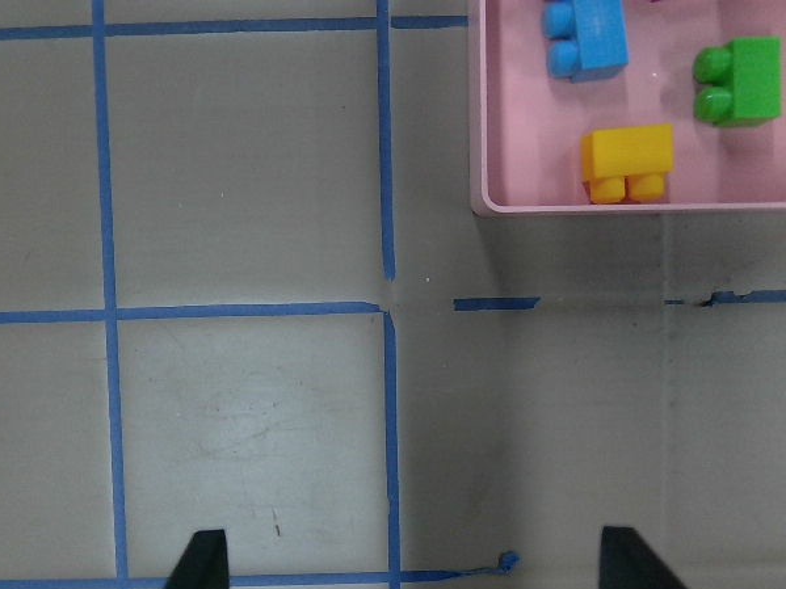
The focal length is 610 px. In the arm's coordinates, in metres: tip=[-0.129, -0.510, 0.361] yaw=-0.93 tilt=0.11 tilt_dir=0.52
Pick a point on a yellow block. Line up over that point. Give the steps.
Yellow block: at (626, 160)
Going straight down, the gripper lands at: (383, 380)
Offset right in the image ≈ 0.195 m
Offset up in the image ≈ 0.175 m
Image right, in the arm's axes = (cos(yaw), sin(yaw)) = (cos(-0.93), sin(-0.93)) = (0.598, -0.802)
Image up, in the arm's axes = (-sin(yaw), cos(yaw)) = (0.802, 0.598)
Move = offset right · image right + offset up · image up = 0.195 · (0.598, -0.802) + 0.175 · (0.802, 0.598) = (0.257, -0.052) m
New position = tip + move = (-0.129, -0.510) + (0.257, -0.052) = (0.128, -0.562) m
Length of the move = √(0.257² + (-0.052)²) = 0.262 m
Lined up to begin with (within 0.02 m)? 0.262 ≥ 0.02, so no
